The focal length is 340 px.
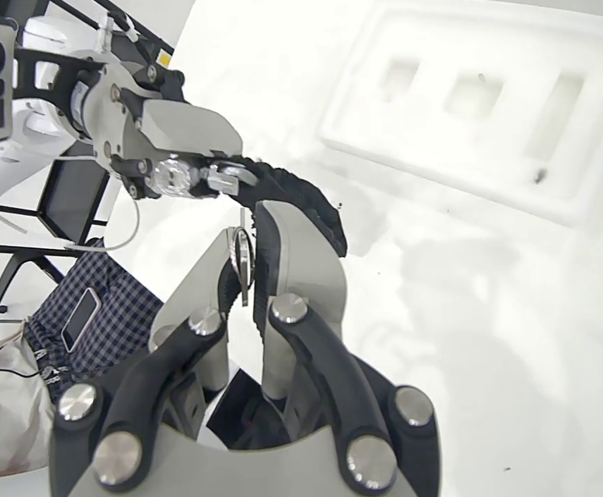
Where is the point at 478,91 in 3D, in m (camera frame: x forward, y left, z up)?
(0.400, -0.207, 0.183)

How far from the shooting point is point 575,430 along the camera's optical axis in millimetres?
368

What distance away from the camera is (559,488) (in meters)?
0.369

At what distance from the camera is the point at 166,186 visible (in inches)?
7.52

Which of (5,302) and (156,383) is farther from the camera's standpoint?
(5,302)

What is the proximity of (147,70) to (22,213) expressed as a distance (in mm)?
1394

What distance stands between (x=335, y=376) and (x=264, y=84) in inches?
22.48

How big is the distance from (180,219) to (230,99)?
240 mm

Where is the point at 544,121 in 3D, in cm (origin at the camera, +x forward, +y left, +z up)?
(37.2, -26.2, 13.6)

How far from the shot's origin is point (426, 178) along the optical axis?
0.440 meters

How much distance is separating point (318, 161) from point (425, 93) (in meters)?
0.167

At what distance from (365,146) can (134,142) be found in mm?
316

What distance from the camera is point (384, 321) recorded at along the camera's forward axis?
452 mm

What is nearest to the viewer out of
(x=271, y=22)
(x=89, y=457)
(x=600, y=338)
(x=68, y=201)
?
(x=89, y=457)

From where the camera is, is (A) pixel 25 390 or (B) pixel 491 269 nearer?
(B) pixel 491 269

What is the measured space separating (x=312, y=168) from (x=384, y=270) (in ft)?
0.598

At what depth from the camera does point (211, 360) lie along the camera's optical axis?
8.2 centimetres

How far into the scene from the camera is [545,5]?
3.027 feet

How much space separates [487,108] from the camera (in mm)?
395

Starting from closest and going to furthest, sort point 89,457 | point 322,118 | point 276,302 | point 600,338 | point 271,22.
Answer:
point 89,457 < point 276,302 < point 600,338 < point 322,118 < point 271,22

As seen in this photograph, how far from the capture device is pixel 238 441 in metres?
0.855

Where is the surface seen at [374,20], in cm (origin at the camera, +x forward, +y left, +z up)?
(45.7, -10.3, 31.9)
